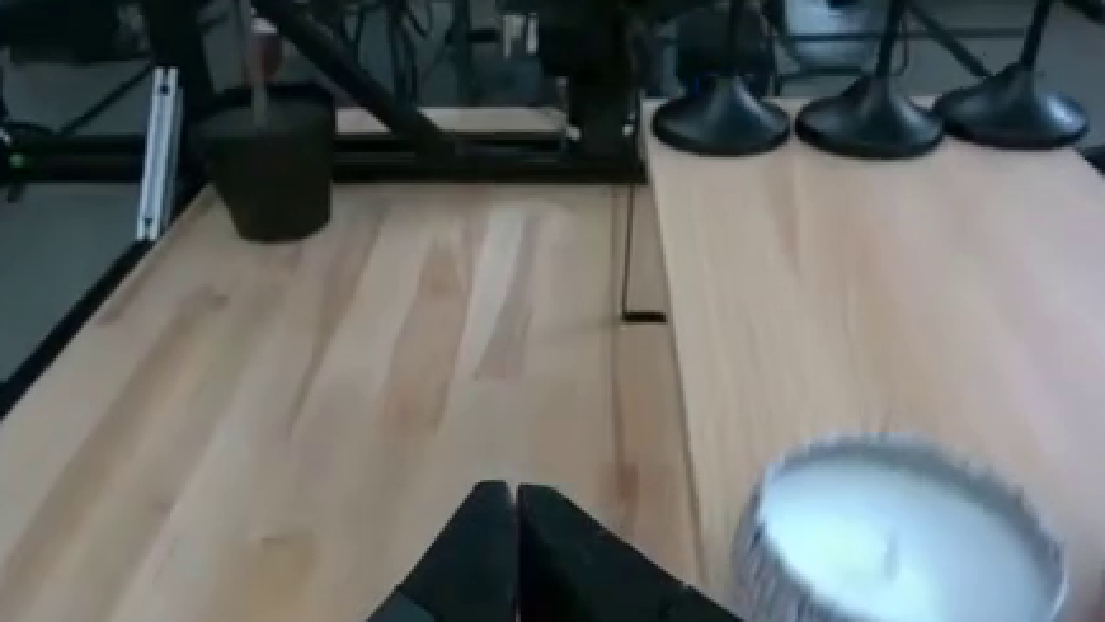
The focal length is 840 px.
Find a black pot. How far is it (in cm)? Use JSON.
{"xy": [265, 161], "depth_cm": 61.6}
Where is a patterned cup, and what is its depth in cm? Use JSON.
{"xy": [930, 610], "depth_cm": 15.5}
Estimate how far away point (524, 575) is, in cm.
8.7
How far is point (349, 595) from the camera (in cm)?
39.1
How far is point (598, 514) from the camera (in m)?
0.422
